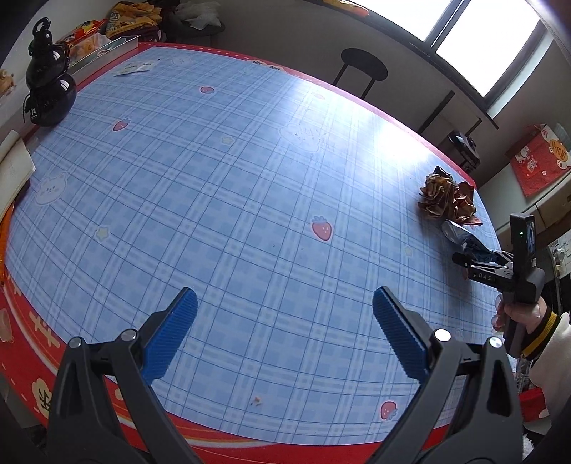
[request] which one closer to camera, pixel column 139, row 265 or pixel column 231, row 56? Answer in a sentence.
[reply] Pixel column 139, row 265 is closer to the camera.
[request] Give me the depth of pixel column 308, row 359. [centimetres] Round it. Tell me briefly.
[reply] About 18 cm from the camera.
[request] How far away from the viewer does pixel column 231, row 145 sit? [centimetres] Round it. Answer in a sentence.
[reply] Its depth is about 27 cm.
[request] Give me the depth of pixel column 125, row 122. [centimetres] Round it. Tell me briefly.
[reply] 24 cm.
